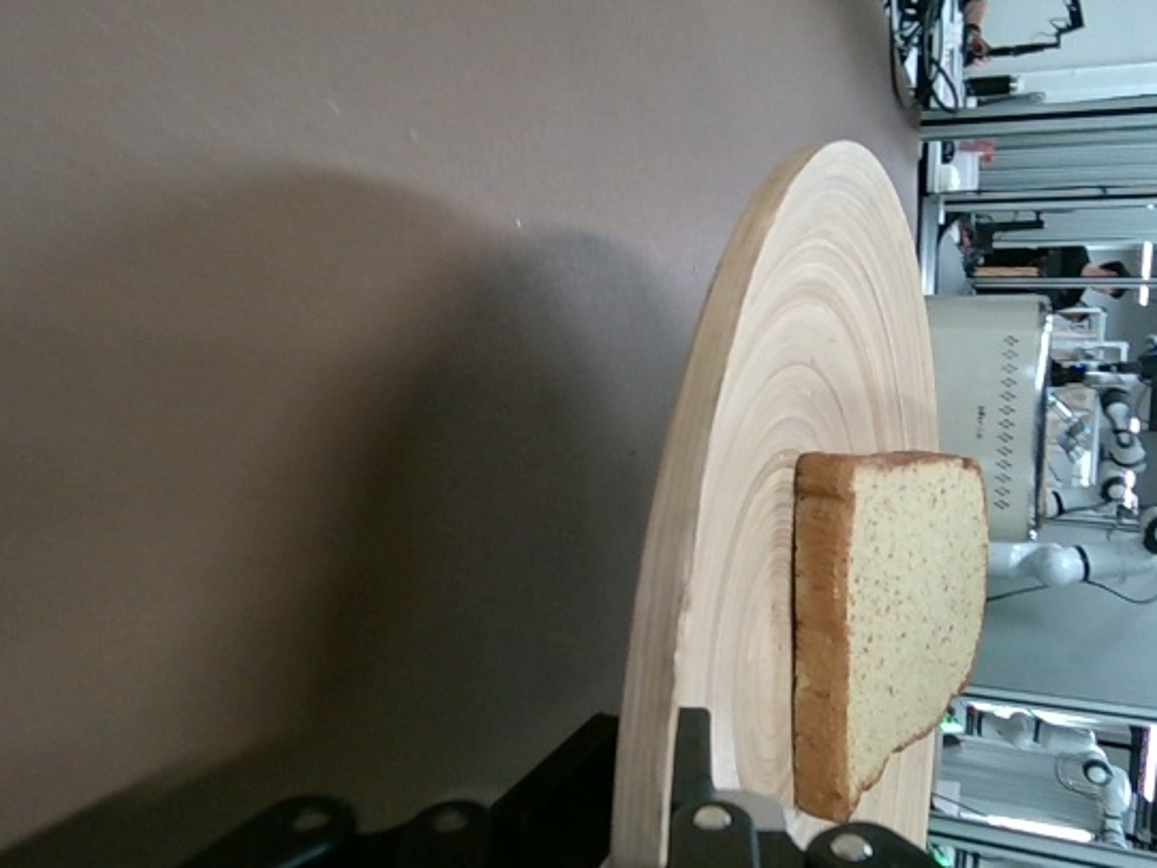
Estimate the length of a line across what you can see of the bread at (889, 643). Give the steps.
Actual size: about 9.2 cm
Opposite edges: (889, 454), (889, 760)
Size in the image = 760 - 454 = 306 px
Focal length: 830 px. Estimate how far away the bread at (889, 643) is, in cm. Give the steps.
Distance from the camera = focal length * actual size / size in the image = 830 * 9.2 / 306 = 25.0 cm
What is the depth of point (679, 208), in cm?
34.4
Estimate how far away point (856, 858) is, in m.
0.11
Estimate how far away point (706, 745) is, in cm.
14.7
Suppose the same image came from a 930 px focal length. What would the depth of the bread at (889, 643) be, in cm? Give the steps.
Distance from the camera = focal length * actual size / size in the image = 930 * 9.2 / 306 = 28.0 cm
